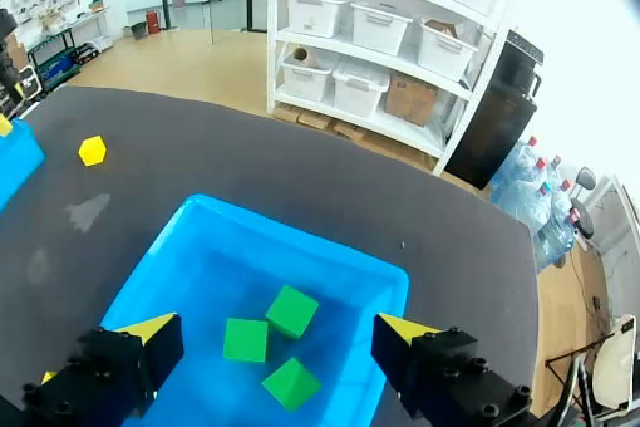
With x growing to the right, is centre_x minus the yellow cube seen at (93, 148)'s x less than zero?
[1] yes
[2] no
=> [2] no
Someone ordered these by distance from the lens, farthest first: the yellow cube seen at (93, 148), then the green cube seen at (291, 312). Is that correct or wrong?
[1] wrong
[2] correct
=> [2] correct
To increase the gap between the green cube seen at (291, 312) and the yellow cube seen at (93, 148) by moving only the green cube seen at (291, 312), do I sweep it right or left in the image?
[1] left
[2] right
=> [2] right
